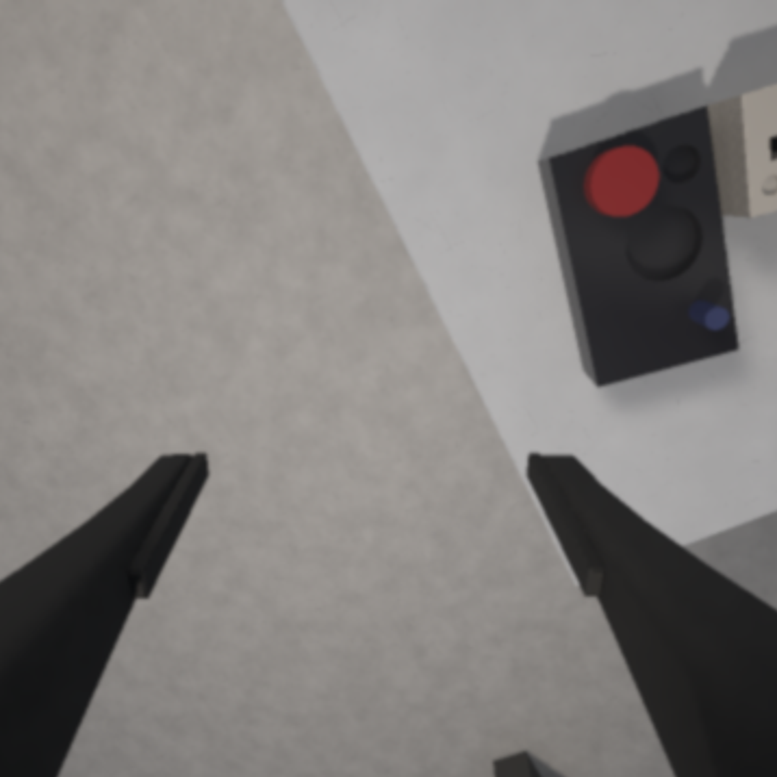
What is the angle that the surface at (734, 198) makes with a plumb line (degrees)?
0°

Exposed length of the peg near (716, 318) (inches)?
1in

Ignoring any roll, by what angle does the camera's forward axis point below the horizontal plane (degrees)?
72°

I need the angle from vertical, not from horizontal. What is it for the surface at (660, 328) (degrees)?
90°

